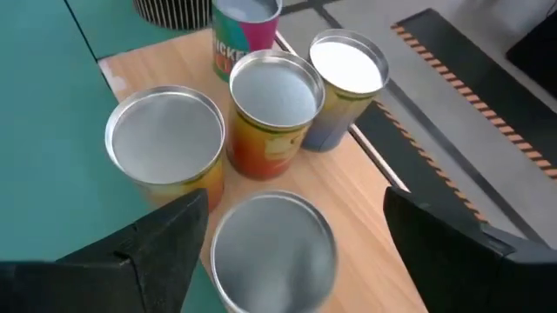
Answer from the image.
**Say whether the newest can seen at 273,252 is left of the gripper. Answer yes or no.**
Yes

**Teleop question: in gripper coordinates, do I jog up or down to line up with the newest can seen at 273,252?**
Down

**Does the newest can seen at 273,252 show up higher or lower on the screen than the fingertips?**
Lower

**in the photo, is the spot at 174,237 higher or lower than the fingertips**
Lower

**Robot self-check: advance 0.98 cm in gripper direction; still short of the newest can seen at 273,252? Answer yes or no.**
Yes

